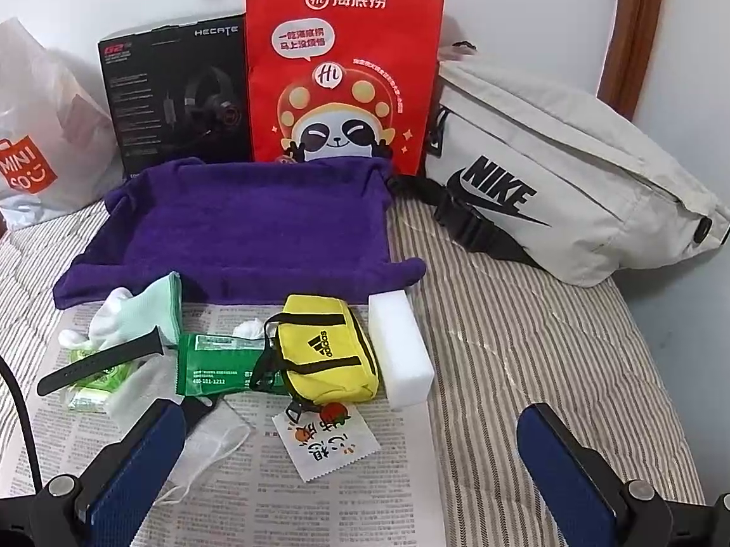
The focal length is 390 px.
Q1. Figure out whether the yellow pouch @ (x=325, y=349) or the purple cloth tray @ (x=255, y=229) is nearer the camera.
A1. the yellow pouch

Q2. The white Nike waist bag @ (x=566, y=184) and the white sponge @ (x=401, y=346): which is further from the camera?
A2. the white Nike waist bag

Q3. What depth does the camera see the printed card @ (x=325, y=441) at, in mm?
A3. 277 millimetres

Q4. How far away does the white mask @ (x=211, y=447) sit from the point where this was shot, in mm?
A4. 268 millimetres

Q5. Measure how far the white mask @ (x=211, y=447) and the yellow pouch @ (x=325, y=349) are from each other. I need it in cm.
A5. 12 centimetres

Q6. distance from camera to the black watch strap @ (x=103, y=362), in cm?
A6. 28 centimetres

